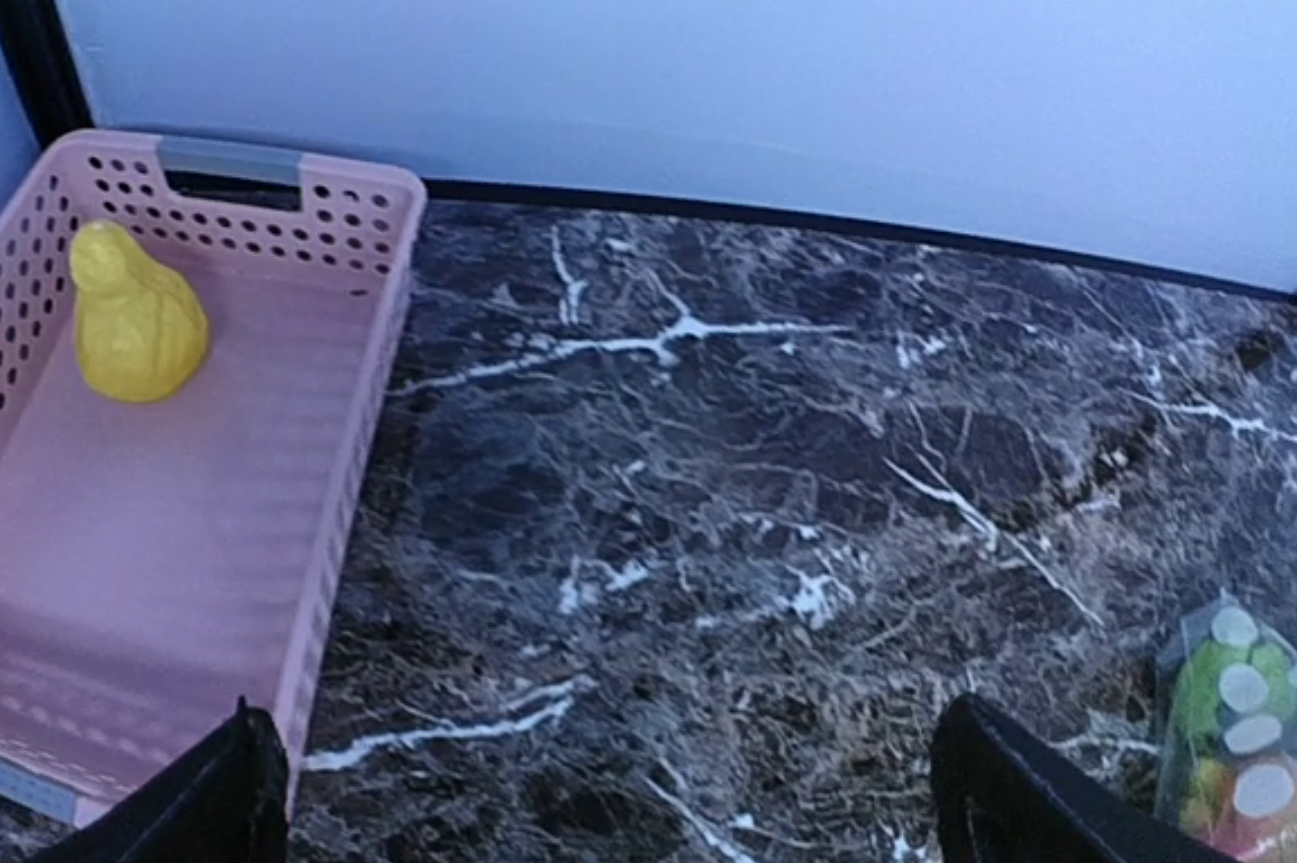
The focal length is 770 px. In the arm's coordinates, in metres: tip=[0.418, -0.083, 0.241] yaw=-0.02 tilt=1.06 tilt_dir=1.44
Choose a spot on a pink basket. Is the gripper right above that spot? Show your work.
Pink basket: pixel (115, 569)
Spot straight below the gripper: (500, 808)
Error right in the picture ~ -0.182 m
Error up in the picture ~ 0.082 m
Picture right, in the arm's axes = (cos(yaw), sin(yaw)) = (cos(-0.02), sin(-0.02)) = (1.000, -0.020)
Picture up, in the arm's axes = (-sin(yaw), cos(yaw)) = (0.020, 1.000)
Move = error right * picture right + error up * picture up = -0.182 * (1.000, -0.020) + 0.082 * (0.020, 1.000) = (-0.180, 0.086) m
Target = tip + move = (0.418, -0.083) + (-0.180, 0.086) = (0.238, 0.003) m
Length of the move = sqrt((-0.180)**2 + 0.086**2) = 0.199 m
Lined up (within 0.02 m)? 0.199 >= 0.02, so no
